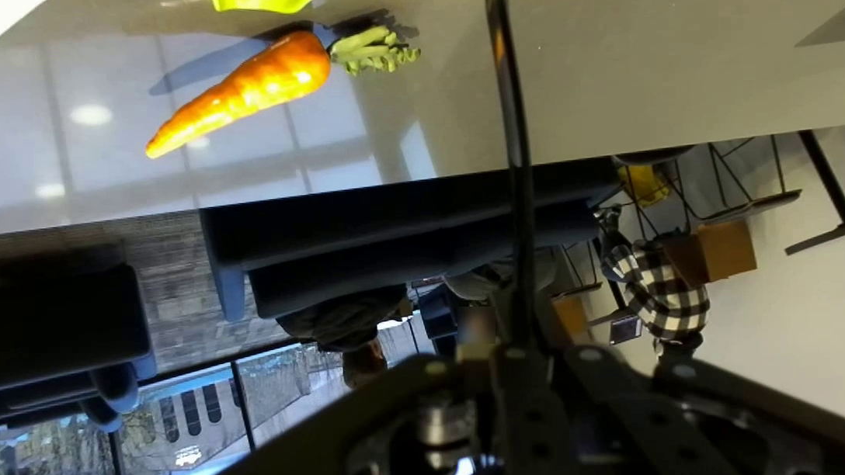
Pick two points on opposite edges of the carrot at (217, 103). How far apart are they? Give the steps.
True size ≈ 12.9 cm
Edges: (154, 136), (325, 50)
Size in the image = √((325 − 154)² + (136 − 50)²) = 191 px
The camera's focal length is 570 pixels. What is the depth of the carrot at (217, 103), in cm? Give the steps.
Distance = focal length × true size ÷ size in the image = 570 × 12.9 ÷ 191 = 38.5 cm
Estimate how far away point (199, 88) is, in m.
0.421
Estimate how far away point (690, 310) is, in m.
3.548
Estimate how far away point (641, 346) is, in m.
4.514
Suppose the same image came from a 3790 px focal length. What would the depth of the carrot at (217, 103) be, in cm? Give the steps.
Distance = focal length × true size ÷ size in the image = 3790 × 12.9 ÷ 191 = 256.0 cm
